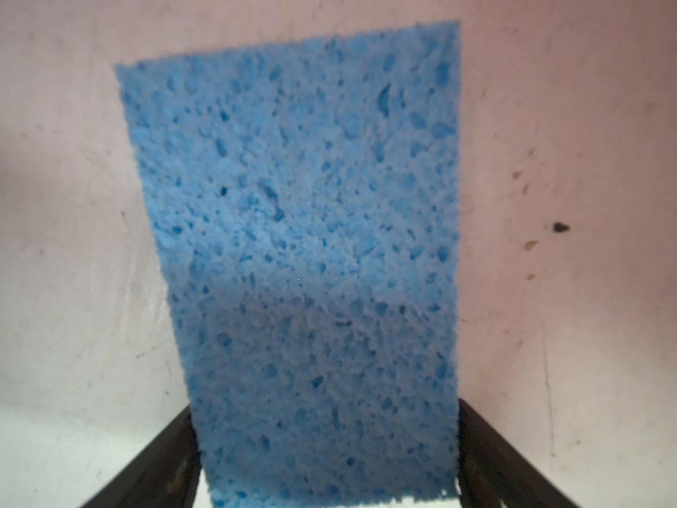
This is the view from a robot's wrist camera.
Q1. move needed by the fingertips to reach the blue sponge located at column 297, row 198, gripper frame
Options: 0.5 centimetres left; 6.8 centimetres up; 0.5 centimetres forward | 0.5 centimetres left; 6.8 centimetres down; 0.5 centimetres forward
A1. 0.5 centimetres left; 6.8 centimetres up; 0.5 centimetres forward

